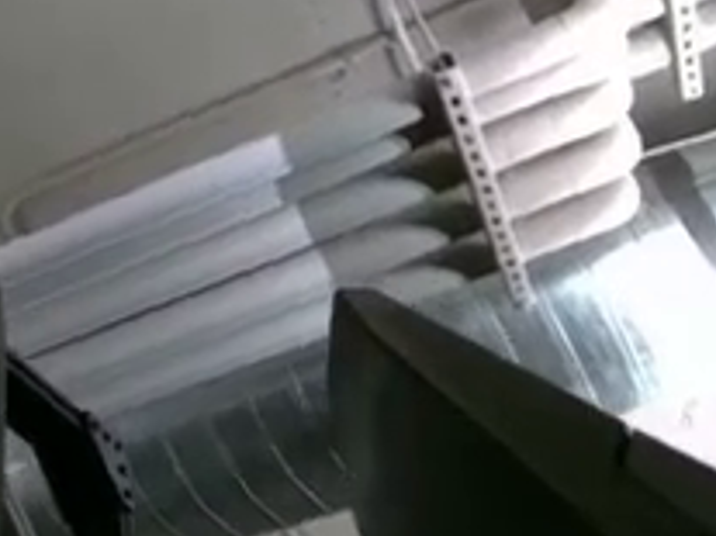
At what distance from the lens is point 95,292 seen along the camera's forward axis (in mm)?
2100

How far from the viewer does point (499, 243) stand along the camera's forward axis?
2.249 metres

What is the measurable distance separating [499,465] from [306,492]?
9.759ft

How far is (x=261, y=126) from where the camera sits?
2618 mm

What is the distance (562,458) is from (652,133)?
2663 mm

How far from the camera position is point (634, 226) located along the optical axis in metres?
2.691

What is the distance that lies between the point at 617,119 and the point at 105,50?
100.4 cm

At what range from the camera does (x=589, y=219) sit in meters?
2.325

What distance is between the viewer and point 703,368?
2.975 meters

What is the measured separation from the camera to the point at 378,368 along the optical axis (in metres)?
0.098

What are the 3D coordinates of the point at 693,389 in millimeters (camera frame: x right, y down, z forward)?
(781, 281, 3057)

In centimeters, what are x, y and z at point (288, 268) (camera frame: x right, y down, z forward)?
(-13.8, -0.1, 220.7)

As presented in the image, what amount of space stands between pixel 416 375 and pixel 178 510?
9.839ft

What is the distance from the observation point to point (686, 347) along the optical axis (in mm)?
2911

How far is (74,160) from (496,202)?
0.972 metres

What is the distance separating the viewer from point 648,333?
2.854 m

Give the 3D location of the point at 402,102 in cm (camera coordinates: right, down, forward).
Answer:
(6.8, -27.7, 192.4)
